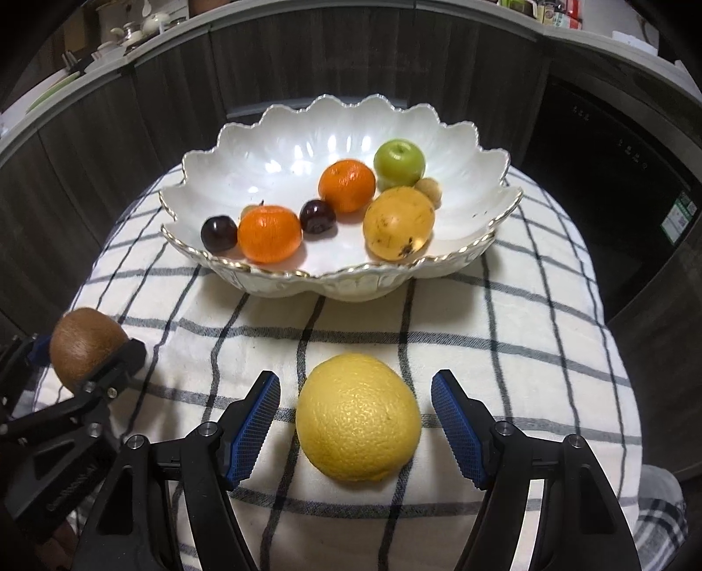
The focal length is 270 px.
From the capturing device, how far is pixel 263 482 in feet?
0.384

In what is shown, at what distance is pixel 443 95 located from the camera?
1.918 ft

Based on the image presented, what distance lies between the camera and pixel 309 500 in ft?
0.369

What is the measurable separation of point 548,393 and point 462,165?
0.680ft

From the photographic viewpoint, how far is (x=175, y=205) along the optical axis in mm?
164

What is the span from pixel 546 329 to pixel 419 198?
0.138 meters

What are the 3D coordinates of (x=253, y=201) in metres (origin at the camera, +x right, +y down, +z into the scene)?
(-0.099, -0.098, 0.238)

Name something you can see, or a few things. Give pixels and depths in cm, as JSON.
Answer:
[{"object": "lemon", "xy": [359, 417], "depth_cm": 9.4}, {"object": "cloth", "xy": [505, 334], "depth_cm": 16.7}, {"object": "bowl", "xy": [281, 132], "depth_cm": 25.8}]

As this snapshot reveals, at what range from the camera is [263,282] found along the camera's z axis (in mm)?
124

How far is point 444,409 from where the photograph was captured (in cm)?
9.9

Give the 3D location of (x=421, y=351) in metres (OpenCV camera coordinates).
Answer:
(0.041, 0.031, 0.163)

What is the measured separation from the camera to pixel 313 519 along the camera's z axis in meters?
0.106

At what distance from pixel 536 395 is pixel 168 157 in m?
1.253

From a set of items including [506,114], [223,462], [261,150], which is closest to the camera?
[223,462]

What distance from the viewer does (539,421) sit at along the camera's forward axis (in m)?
0.131

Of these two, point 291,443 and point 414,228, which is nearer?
point 291,443

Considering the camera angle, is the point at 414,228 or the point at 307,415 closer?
the point at 307,415

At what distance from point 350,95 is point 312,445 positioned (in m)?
0.851
